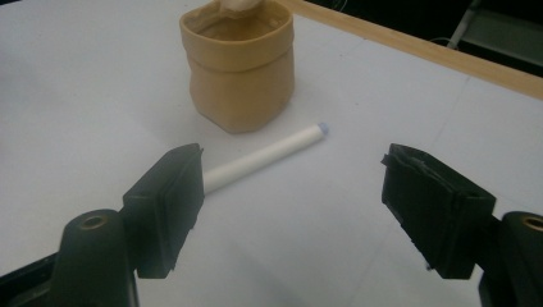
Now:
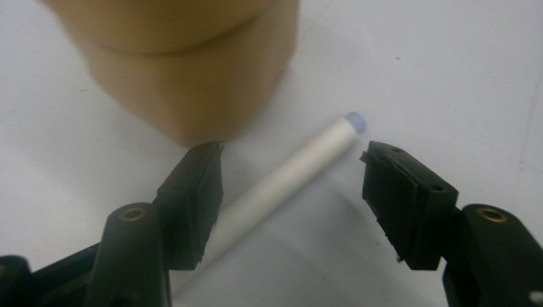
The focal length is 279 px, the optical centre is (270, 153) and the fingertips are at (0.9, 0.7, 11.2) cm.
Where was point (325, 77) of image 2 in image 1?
[310, 108]
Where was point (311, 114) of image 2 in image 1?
[300, 125]
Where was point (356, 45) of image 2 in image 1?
[332, 96]
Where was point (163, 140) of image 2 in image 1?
[218, 129]
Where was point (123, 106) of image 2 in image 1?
[200, 109]
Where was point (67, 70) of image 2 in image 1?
[172, 95]
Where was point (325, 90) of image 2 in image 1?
[309, 114]
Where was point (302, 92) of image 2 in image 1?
[296, 114]
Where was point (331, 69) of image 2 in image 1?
[314, 105]
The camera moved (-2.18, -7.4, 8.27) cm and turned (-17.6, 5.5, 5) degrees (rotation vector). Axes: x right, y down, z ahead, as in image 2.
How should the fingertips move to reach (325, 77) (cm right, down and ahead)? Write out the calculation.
In image 1: (310, 108)
Lens distortion: small
Without the rotation = (310, 108) rotated by (17.6, -5.5, -5) degrees = (277, 11)
Parallax in y = 11 - 77 = -66 px
Pixels from centre = 11 - 153 = -142 px
Depth = (focal length × move down - pixels from centre × move ahead) / parallax = (279 × (-7.4) - (-142) × 8.27) / (-66) = (-2064.6 - (-1174.34)) / (-66) = -890.26 / (-66) = 13.5 cm
Right of the camera = (x - centre x) × depth / focal length = (325 - 270) × 13.5 / 279 = 2.7 cm
Down from the camera = (y - centre y) × depth / focal length = (77 - 153) × 13.5 / 279 = -3.7 cm
Offset = (right, down, depth) - fingertips = (2.7, -3.7, 13.5) - (0.9, 0.7, 11.2) = (1.8, -4.4, 2.3) cm
Between the fingers? no
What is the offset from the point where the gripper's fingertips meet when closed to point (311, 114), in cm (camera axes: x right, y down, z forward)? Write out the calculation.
In image 1: (300, 125)
Lens distortion: small
Without the rotation = (300, 125) rotated by (17.6, -5.5, -5) degrees = (268, 32)
Parallax in y = 32 - 114 = -82 px
Pixels from centre = 32 - 153 = -121 px
Depth = (focal length × move down - pixels from centre × move ahead) / parallax = (279 × (-7.4) - (-121) × 8.27) / (-82) = (-2064.6 - (-1000.67)) / (-82) = -1063.93 / (-82) = 13.0 cm
Right of the camera = (x - centre x) × depth / focal length = (311 - 270) × 13.0 / 279 = 1.9 cm
Down from the camera = (y - centre y) × depth / focal length = (114 - 153) × 13.0 / 279 = -1.8 cm
Offset = (right, down, depth) - fingertips = (1.9, -1.8, 13.0) - (0.9, 0.7, 11.2) = (1.0, -2.5, 1.8) cm
Between the fingers? no
